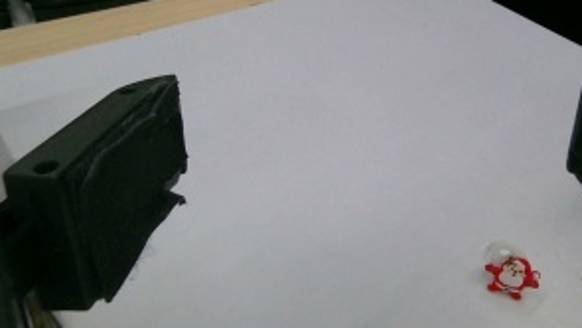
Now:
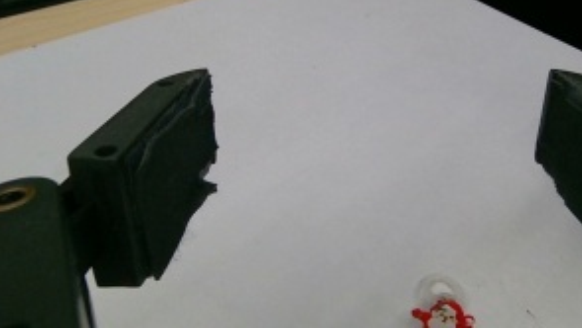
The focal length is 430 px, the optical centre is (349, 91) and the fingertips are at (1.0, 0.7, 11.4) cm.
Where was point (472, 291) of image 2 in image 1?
[532, 257]
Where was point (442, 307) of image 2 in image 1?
[513, 262]
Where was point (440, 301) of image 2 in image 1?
[511, 257]
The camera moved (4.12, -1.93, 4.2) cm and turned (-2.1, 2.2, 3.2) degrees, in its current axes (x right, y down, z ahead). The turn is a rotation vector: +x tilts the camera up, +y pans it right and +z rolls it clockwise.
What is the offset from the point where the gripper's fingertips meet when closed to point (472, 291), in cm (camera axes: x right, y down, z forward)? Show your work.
Match in image 1: (532, 257)
Lens distortion: small
Without the rotation = (532, 257) rotated by (2.1, -2.2, -3.2) degrees = (519, 227)
Shift in y = 227 - 291 = -64 px
Pixels from centre = 227 - 91 = 136 px
Depth = (focal length · move down - pixels from centre · move ahead) / shift = (430 · (-1.93) - 136 · 4.2) / (-64) = (-829.9 - 571.2) / (-64) = -1401.1 / (-64) = 21.9 cm
Right of the camera = (x - centre x) · depth / focal length = (472 - 349) · 21.9 / 430 = 6.3 cm
Down from the camera = (y - centre y) · depth / focal length = (291 - 91) · 21.9 / 430 = 10.2 cm
From the fingertips = (right, down, depth) - fingertips = (6.3, 10.2, 21.9) - (1.0, 0.7, 11.4) = (5.3, 9.5, 10.5) cm
Between the fingers? no
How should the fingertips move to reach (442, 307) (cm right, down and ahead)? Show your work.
Match in image 1: (513, 262)
Lens distortion: small
Without the rotation = (513, 262) rotated by (2.1, -2.2, -3.2) degrees = (501, 233)
Shift in y = 233 - 307 = -74 px
Pixels from centre = 233 - 91 = 142 px
Depth = (focal length · move down - pixels from centre · move ahead) / shift = (430 · (-1.93) - 142 · 4.2) / (-74) = (-829.9 - 596.4) / (-74) = -1426.3 / (-74) = 19.3 cm
Right of the camera = (x - centre x) · depth / focal length = (442 - 349) · 19.3 / 430 = 4.2 cm
Down from the camera = (y - centre y) · depth / focal length = (307 - 91) · 19.3 / 430 = 9.7 cm
From the fingertips = (right, down, depth) - fingertips = (4.2, 9.7, 19.3) - (1.0, 0.7, 11.4) = (3.2, 9.0, 7.9) cm
Between the fingers? no
